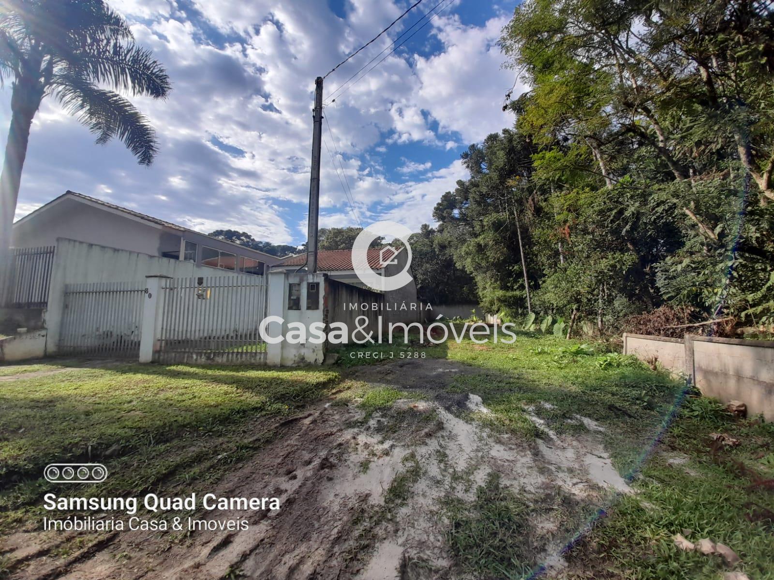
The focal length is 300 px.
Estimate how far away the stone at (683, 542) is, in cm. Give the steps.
Opposite edges: (673, 535), (694, 550)
True size ≈ 13.6 cm
Size in pixels = √((694 - 673)² + (550 - 535)²) = 26 px
Distance from the camera = focal length · true size / size in pixels = 300 · 13.6 / 26 = 156.9 cm
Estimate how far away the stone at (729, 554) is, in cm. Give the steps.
Opposite edges: (715, 543), (738, 563)
True size ≈ 15.0 cm
Size in pixels = √((738 - 715)² + (563 - 543)²) = 30 px
Distance from the camera = focal length · true size / size in pixels = 300 · 15.0 / 30 = 150.0 cm
